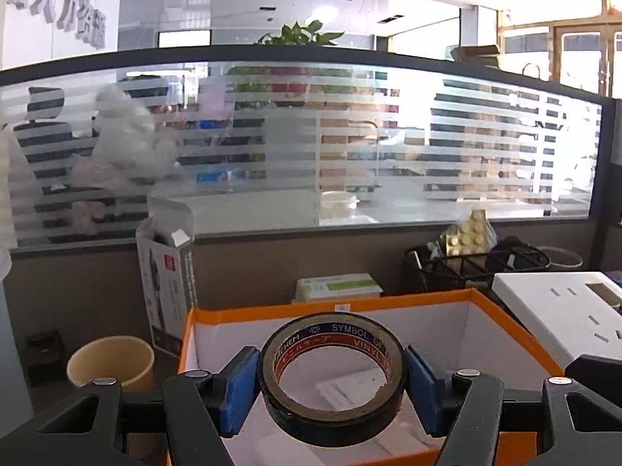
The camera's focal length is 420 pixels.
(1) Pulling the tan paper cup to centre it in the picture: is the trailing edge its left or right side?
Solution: Left
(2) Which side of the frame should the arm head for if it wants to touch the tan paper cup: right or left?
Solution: Left
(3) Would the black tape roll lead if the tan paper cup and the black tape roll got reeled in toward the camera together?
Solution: Yes
